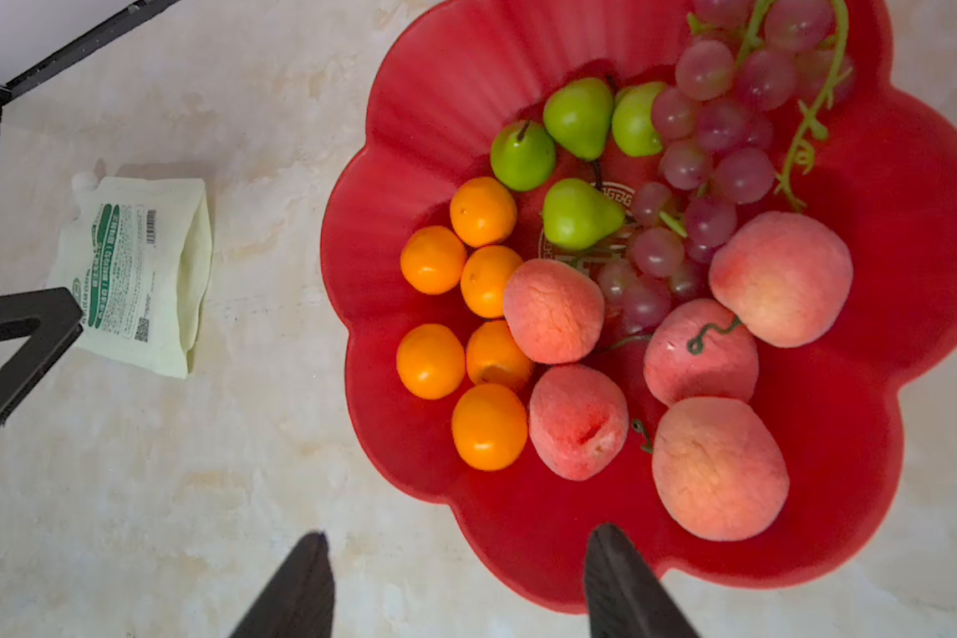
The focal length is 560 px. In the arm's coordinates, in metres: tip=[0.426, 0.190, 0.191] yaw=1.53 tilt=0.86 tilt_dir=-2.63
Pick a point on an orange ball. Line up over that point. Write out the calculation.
Orange ball: pixel (489, 414)
Spot straight below the gripper: (656, 458)
Error right in the picture ≈ -0.062 m
Error up in the picture ≈ 0.015 m
Picture right, in the arm's axes = (cos(yaw), sin(yaw)) = (cos(1.53), sin(1.53)) = (0.041, 0.999)
Picture up, in the arm's axes = (-sin(yaw), cos(yaw)) = (-0.999, 0.041)
Move = error right × picture right + error up × picture up = -0.062 × (0.041, 0.999) + 0.015 × (-0.999, 0.041) = (-0.018, -0.061) m
Target = tip + move = (0.426, 0.190) + (-0.018, -0.061) = (0.408, 0.129) m
Distance to move = √((-0.018)² + (-0.061)²) = 0.064 m
Lined up to begin with (within 0.02 m)? 0.064 ≥ 0.02, so no
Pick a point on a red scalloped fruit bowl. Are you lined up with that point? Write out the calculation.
Red scalloped fruit bowl: pixel (577, 9)
Spot straight below the gripper: (656, 458)
Error right in the picture ≈ -0.016 m
Error up in the picture ≈ 0.181 m
Picture right, in the arm's axes = (cos(yaw), sin(yaw)) = (cos(1.53), sin(1.53)) = (0.041, 0.999)
Picture up, in the arm's axes = (-sin(yaw), cos(yaw)) = (-0.999, 0.041)
Move = error right × picture right + error up × picture up = -0.016 × (0.041, 0.999) + 0.181 × (-0.999, 0.041) = (-0.181, -0.009) m
Target = tip + move = (0.426, 0.190) + (-0.181, -0.009) = (0.245, 0.181) m
Distance to move = √((-0.181)² + (-0.009)²) = 0.181 m
Lined up (within 0.02 m)? 0.181 ≥ 0.02, so no
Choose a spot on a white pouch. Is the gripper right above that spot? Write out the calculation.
White pouch: pixel (138, 243)
Spot straight below the gripper: (656, 458)
Error right in the picture ≈ -0.372 m
Error up in the picture ≈ 0.126 m
Picture right, in the arm's axes = (cos(yaw), sin(yaw)) = (cos(1.53), sin(1.53)) = (0.041, 0.999)
Picture up, in the arm's axes = (-sin(yaw), cos(yaw)) = (-0.999, 0.041)
Move = error right × picture right + error up × picture up = -0.372 × (0.041, 0.999) + 0.126 × (-0.999, 0.041) = (-0.141, -0.366) m
Target = tip + move = (0.426, 0.190) + (-0.141, -0.366) = (0.285, -0.176) m
Distance to move = √((-0.141)² + (-0.366)²) = 0.392 m
Lined up (within 0.02 m)? 0.392 ≥ 0.02, so no
